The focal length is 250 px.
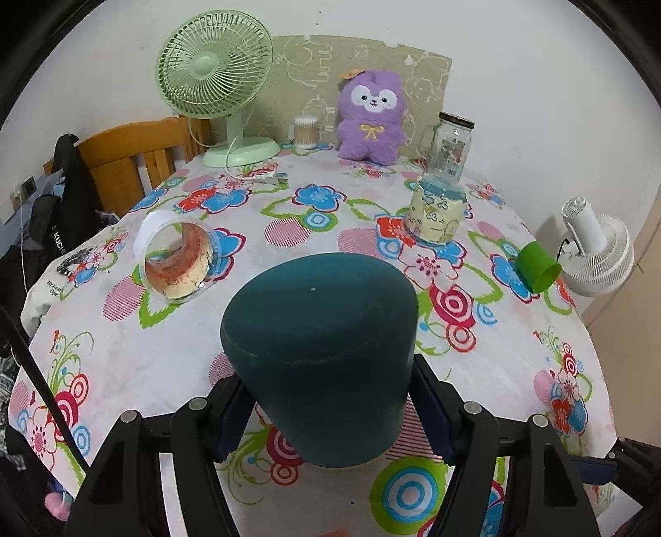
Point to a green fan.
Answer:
[214, 66]

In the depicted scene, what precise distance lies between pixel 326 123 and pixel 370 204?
32.6cm

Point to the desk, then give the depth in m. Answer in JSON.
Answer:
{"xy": [165, 351], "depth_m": 0.169}

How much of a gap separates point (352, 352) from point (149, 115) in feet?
2.70

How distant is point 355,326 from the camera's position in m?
0.06

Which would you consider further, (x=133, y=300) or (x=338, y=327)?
(x=133, y=300)

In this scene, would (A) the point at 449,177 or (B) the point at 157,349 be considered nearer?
(B) the point at 157,349

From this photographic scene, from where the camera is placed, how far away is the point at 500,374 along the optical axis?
175mm

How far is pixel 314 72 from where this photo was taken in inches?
16.32

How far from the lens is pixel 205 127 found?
0.49m

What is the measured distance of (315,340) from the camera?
0.201 feet

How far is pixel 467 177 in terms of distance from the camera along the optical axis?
506 millimetres

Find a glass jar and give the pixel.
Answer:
(452, 145)

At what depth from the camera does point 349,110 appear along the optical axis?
41.8cm

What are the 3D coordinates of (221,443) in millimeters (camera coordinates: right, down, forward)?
(-35, 48, 63)

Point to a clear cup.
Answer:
[177,264]

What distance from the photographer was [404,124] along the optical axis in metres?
0.49

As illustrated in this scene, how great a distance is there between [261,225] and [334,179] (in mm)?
176

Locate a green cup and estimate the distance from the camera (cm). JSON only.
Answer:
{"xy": [537, 269], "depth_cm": 23.0}

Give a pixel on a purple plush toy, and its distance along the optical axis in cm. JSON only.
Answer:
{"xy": [370, 118], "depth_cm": 40.8}

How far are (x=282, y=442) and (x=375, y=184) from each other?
391 millimetres

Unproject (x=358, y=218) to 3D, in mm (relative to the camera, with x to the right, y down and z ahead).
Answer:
(33, -89, 314)

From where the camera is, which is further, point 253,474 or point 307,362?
point 253,474
